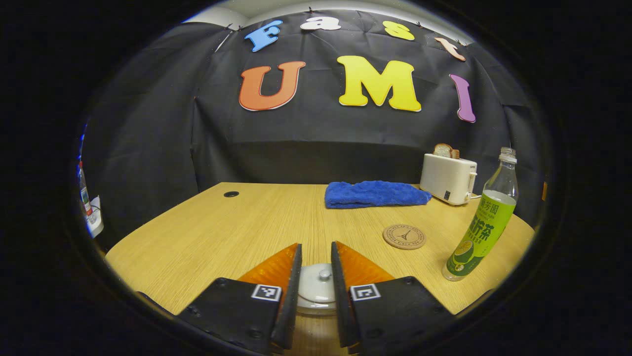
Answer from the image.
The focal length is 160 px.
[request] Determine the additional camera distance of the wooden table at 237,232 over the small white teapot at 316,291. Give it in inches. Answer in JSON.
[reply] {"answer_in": 6.9}
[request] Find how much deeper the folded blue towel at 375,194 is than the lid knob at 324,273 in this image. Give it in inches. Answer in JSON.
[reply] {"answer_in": 12.5}
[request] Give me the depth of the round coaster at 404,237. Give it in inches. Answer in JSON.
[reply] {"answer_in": 9.4}
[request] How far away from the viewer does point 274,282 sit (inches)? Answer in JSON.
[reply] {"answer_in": 3.0}
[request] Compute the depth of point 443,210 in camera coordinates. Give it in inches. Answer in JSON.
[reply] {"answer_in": 12.8}
